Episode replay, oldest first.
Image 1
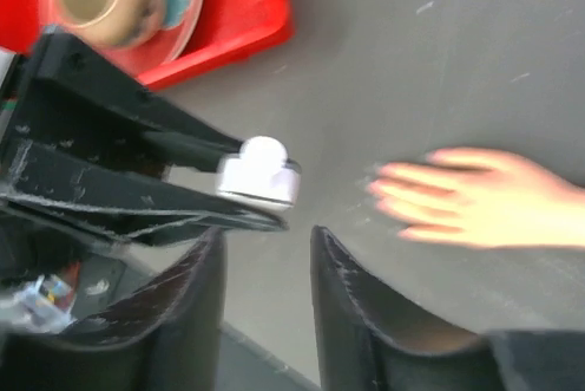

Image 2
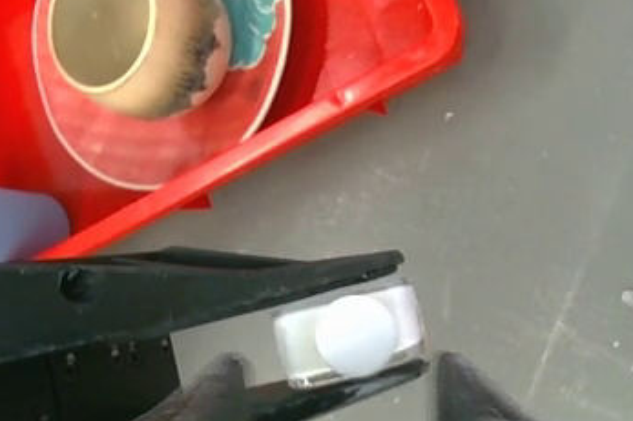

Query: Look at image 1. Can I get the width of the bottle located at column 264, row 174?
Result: Close to 1.4 inches.
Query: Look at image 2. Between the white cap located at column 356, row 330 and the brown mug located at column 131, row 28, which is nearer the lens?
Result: It's the white cap.
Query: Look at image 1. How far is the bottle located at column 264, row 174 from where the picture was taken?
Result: It's 8.1 inches away.
